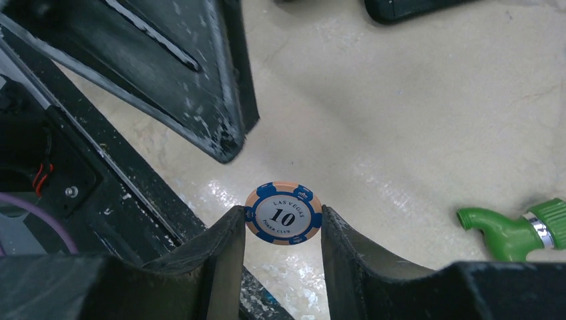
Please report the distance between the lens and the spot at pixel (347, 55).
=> 30 cm.
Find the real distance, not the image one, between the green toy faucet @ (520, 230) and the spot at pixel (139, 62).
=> 29 cm.
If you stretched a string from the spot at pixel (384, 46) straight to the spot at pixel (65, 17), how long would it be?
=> 27 cm.
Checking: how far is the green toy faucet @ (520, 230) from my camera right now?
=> 23 cm.
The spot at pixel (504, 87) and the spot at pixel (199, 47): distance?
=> 29 cm.
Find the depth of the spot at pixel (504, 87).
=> 27 cm.
